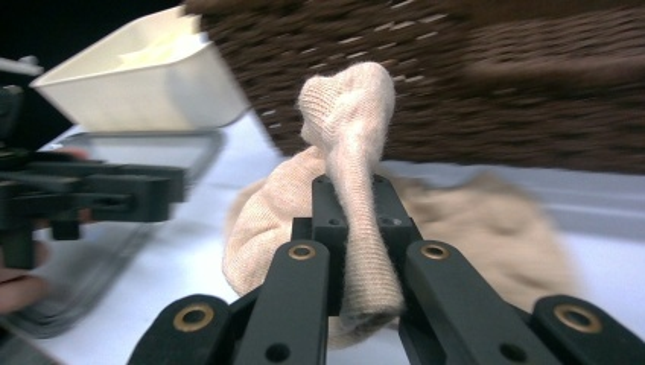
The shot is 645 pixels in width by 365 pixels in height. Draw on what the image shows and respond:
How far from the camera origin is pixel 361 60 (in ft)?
0.561

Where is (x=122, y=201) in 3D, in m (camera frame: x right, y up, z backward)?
(-0.101, -0.010, -0.167)

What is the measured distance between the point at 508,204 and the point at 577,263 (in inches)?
1.38

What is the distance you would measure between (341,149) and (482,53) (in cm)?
23.5

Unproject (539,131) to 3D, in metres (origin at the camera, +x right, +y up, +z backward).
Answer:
(0.108, 0.025, -0.163)

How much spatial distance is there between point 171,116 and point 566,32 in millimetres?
357

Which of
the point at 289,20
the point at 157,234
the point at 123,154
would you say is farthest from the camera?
the point at 123,154

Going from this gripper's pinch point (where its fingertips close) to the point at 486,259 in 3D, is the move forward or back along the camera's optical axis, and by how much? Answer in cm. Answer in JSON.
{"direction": "forward", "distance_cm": 3.5}

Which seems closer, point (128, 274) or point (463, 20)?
point (463, 20)

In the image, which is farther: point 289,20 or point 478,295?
point 289,20

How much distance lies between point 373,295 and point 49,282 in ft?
0.891

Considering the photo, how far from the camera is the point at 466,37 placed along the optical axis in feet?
0.450

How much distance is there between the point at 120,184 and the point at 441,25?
16.9 centimetres

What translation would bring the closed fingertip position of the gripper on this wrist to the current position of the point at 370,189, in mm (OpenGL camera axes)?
(4, 5, 23)

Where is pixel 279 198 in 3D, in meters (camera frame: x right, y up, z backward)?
(-0.014, -0.005, -0.108)

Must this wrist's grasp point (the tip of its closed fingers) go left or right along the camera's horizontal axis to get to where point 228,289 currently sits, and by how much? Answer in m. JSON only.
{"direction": "left", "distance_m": 0.061}

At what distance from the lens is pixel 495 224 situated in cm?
15.3

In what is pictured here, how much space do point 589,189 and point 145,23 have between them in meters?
0.581

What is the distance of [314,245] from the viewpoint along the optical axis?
71 millimetres

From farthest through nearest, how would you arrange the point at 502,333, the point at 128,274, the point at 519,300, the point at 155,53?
the point at 155,53
the point at 128,274
the point at 519,300
the point at 502,333

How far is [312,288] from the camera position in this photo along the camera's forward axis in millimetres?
58

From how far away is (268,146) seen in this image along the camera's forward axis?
278 millimetres

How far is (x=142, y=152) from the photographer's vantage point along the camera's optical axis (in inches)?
13.58

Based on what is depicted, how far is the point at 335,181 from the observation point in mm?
92

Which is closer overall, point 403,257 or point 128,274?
point 403,257

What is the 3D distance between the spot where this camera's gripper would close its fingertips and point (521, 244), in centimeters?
9.0

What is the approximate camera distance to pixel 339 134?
9.4 centimetres
